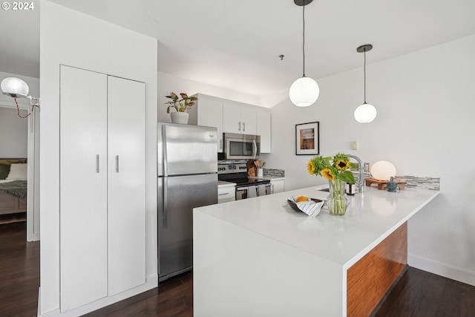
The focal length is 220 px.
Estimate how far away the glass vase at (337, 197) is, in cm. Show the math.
Edge pixels: (337, 179), (337, 215)
Actual size ≈ 22.3 cm
Size in the image = 215 - 179 = 36 px
Distance = focal length × actual size / size in the image = 220 × 22.3 / 36 = 136.3 cm
